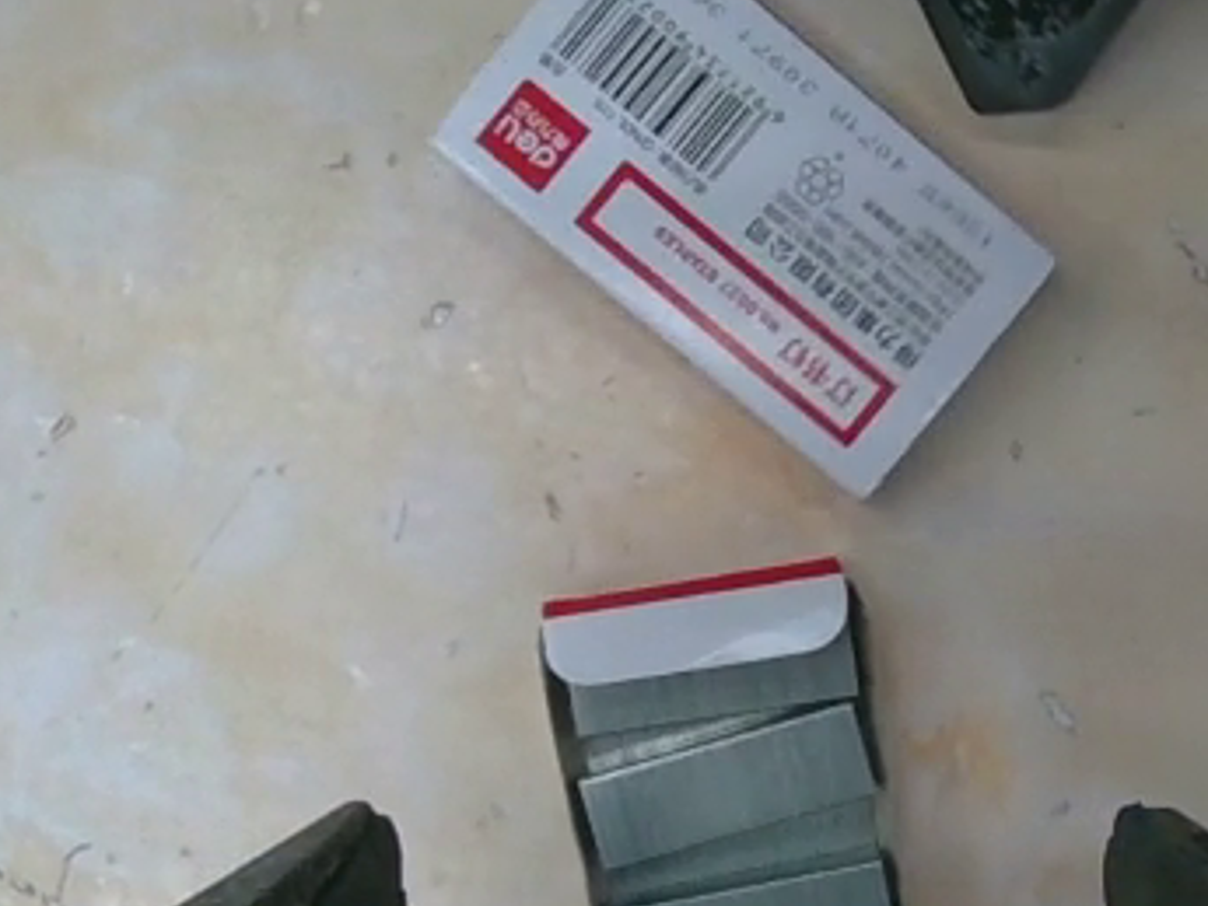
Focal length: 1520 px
Tell me the width of the small box @ [695, 159] in the real world. Roughly 38 millimeters.
Need to know how long the small box @ [695, 159] is before moving on. Roughly 67 millimeters.
Compute the depth of the small box @ [695, 159] in camera coordinates. Roughly 182 millimeters.
